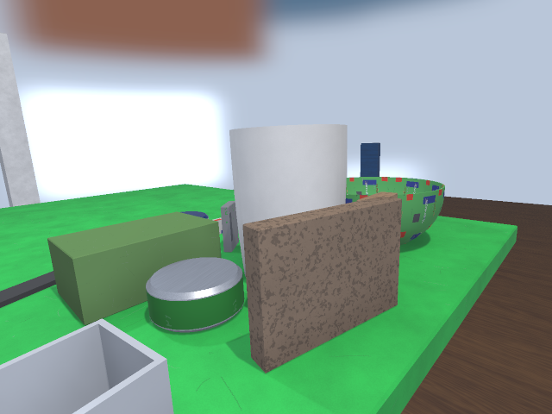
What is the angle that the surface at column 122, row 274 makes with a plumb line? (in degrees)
0 deg.
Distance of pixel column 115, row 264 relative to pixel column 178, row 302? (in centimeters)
8.1 cm.
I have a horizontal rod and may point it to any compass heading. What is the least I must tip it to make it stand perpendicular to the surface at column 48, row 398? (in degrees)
0 deg.
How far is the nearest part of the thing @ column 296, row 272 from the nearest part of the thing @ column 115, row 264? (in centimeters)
14.0 cm.
